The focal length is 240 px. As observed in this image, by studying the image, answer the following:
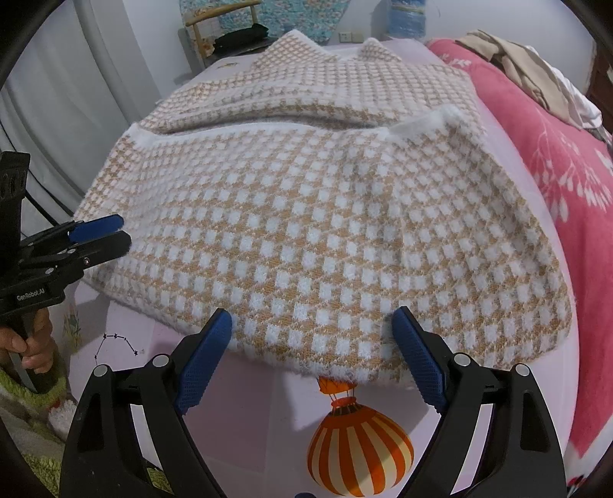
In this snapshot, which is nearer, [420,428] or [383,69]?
[420,428]

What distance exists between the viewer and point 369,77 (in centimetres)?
19.9

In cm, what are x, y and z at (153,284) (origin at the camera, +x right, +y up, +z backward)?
(-9.6, -1.9, -11.7)

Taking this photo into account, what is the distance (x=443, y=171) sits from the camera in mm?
133

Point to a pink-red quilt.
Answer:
[567, 184]

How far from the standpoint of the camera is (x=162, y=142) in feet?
0.606

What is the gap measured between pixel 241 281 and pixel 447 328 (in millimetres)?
103

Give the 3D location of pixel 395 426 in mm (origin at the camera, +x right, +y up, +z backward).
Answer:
(38, -81, -84)

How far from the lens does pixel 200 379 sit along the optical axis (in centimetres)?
6.9

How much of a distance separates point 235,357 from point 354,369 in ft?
0.190

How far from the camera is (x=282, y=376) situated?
99 mm

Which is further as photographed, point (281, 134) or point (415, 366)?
point (281, 134)

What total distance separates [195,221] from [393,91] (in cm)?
20.7

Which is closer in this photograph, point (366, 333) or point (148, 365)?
point (148, 365)

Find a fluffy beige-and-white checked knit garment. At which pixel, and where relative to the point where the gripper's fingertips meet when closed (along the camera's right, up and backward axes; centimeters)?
(326, 215), offset (0.6, 5.7, 0.3)

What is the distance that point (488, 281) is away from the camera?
3.77 inches

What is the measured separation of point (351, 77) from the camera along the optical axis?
0.205 metres

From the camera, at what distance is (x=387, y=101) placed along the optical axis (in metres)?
0.171

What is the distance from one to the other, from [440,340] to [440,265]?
4.9 centimetres
